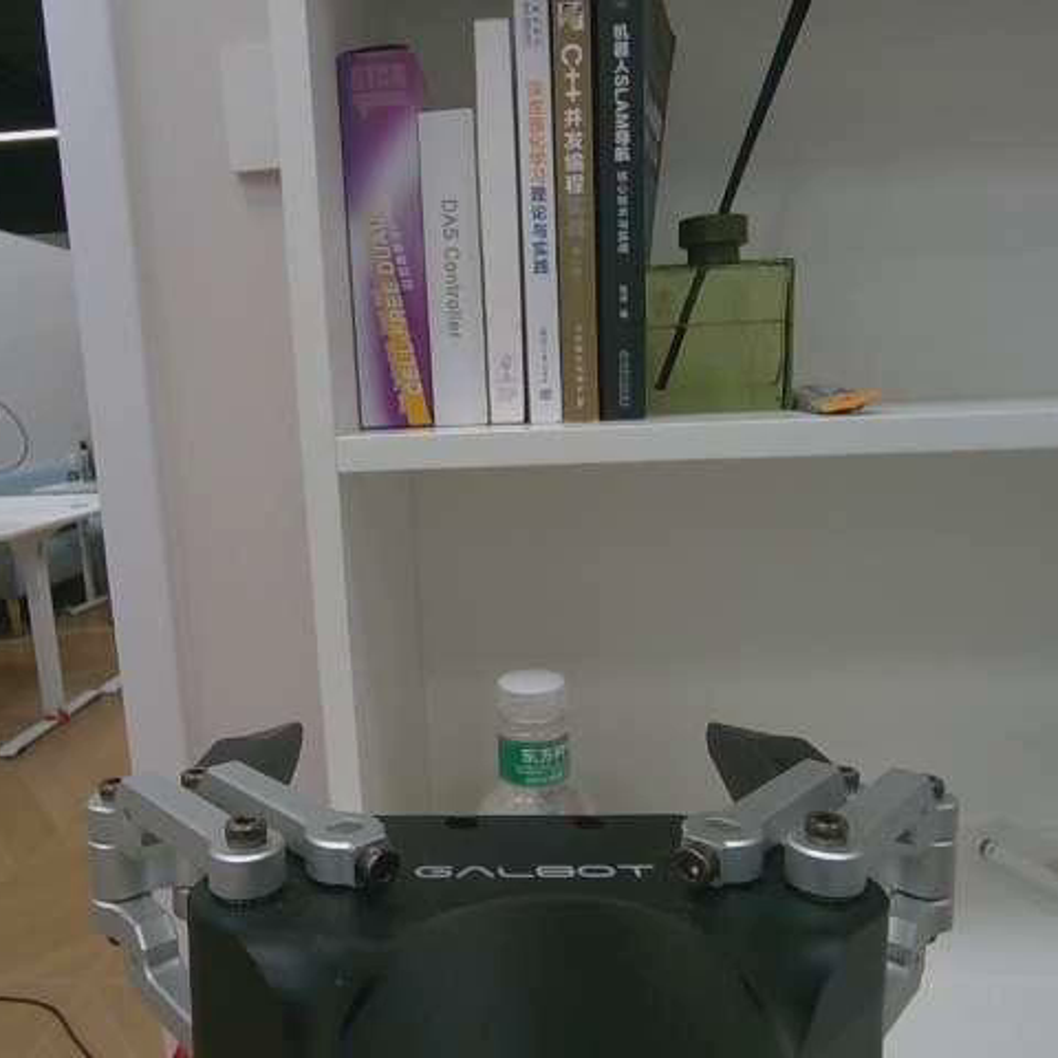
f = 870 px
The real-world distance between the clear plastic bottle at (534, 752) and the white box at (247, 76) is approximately 0.531m.
